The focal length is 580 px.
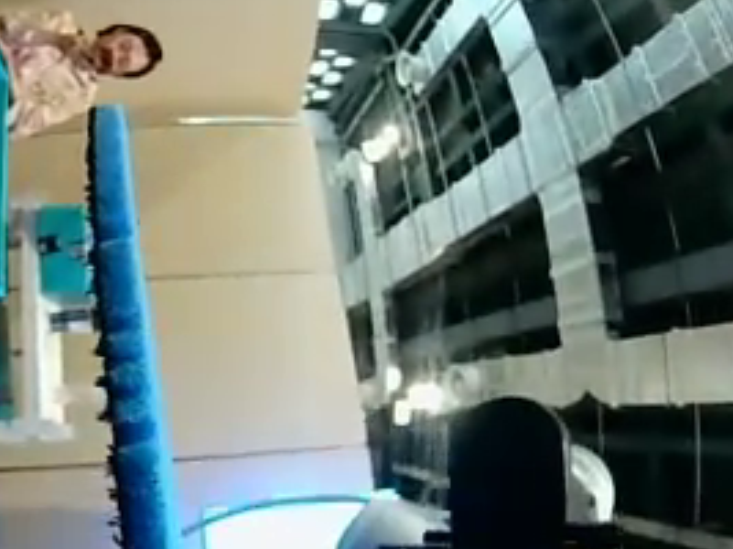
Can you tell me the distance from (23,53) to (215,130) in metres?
1.26

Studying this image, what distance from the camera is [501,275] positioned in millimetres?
5820

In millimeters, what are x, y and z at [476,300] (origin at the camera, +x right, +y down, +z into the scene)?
(1168, 236, 6088)

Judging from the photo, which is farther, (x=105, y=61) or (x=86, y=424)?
(x=86, y=424)

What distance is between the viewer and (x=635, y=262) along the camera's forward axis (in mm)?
4477

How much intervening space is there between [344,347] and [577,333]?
301.3 centimetres

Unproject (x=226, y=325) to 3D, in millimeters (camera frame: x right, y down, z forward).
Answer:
(-591, 214, 2401)

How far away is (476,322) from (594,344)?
162.3cm

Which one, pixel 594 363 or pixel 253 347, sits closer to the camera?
pixel 253 347

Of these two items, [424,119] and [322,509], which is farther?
[424,119]

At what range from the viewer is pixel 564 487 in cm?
28.6

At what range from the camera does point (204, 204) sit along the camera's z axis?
2.60m

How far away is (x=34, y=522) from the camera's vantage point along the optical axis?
1.75m

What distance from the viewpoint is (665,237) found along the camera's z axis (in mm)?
4208

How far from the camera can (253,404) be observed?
90.38 inches

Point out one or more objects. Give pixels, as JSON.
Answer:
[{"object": "insole", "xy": [130, 410]}]

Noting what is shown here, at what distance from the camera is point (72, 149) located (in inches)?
99.54

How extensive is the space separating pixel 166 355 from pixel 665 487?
3.92m
